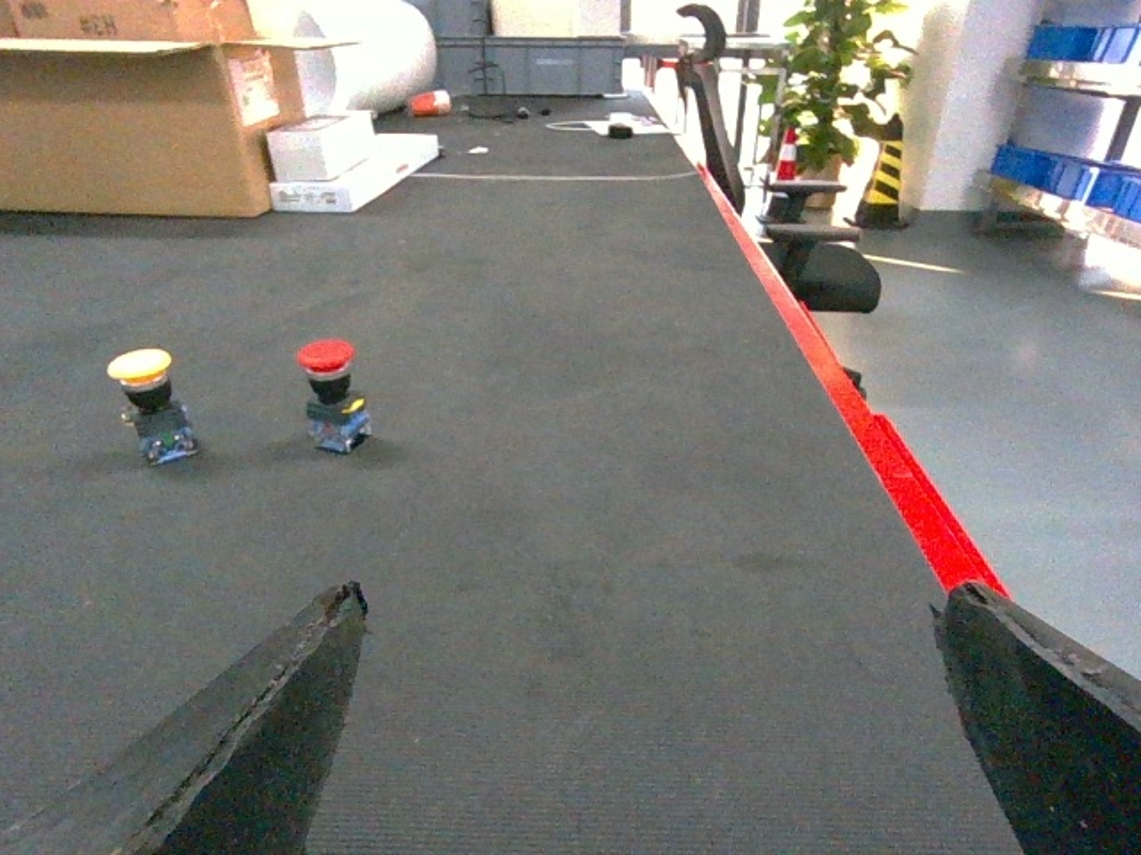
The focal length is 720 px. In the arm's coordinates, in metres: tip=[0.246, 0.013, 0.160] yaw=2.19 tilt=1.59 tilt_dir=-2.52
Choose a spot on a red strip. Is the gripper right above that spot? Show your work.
Red strip: pixel (956, 561)
Where the gripper would land: below the image
Gap right in the image: about 0.220 m
Gap up in the image: about 0.281 m
Image right, in the arm's axes = (cos(yaw), sin(yaw)) = (cos(2.19), sin(2.19)) = (-0.580, 0.814)
Image up, in the arm's axes = (-sin(yaw), cos(yaw)) = (-0.814, -0.580)
Move = gap right * image right + gap up * image up = 0.220 * (-0.580, 0.814) + 0.281 * (-0.814, -0.580) = (-0.356, 0.016) m
Goal = tip + move = (0.246, 0.013) + (-0.356, 0.016) = (-0.110, 0.029) m
Distance to move = sqrt((-0.356)^2 + 0.016^2) = 0.356 m
Lined up (within 0.02 m)? 0.356 >= 0.02, so no
